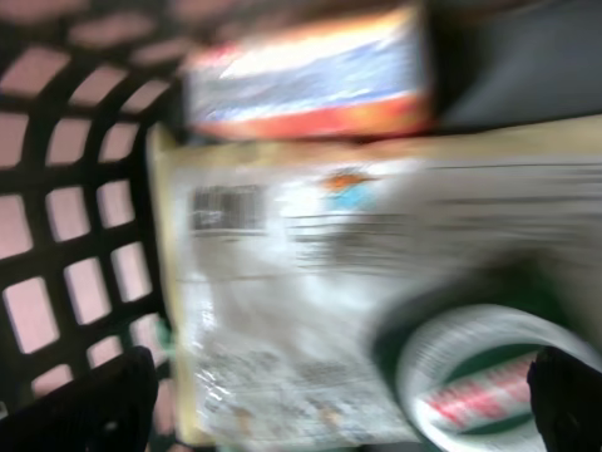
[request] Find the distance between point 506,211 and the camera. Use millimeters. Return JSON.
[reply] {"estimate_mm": 118}
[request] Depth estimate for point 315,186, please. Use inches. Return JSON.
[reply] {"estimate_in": 5.2}
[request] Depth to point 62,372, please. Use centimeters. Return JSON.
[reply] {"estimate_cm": 15.6}
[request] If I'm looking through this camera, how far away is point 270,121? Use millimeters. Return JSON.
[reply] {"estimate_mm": 120}
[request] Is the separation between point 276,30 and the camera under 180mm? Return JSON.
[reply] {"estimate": true}
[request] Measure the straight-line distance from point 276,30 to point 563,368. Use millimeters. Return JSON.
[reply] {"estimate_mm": 107}
